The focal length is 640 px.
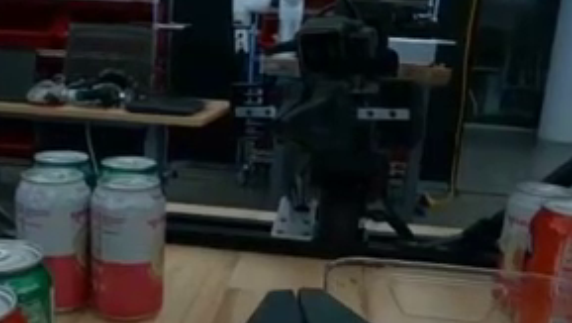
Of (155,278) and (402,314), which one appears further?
(402,314)

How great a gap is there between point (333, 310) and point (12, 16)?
3950 mm

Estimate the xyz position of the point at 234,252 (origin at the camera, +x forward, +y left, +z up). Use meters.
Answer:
(0.755, 0.063, -0.109)

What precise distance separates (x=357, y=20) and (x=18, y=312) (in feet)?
1.42

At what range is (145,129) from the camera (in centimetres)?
283.5

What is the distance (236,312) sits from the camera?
591 millimetres

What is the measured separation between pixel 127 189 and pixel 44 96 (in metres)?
2.31

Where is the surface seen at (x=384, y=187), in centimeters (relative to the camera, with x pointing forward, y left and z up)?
(79.7, -11.8, -3.3)

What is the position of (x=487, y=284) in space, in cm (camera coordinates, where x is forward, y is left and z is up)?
(71.6, -21.9, -13.6)

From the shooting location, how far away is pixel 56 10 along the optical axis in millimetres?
3611

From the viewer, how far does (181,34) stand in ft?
12.39

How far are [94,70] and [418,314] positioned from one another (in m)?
2.81

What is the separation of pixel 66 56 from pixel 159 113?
0.94 m

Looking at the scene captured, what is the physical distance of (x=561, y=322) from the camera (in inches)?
22.94

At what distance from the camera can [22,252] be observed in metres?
0.36

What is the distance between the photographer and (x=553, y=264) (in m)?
0.59

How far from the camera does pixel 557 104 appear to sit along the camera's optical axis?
4.84m

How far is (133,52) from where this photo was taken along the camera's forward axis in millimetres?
3183

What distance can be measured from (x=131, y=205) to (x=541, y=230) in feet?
1.21
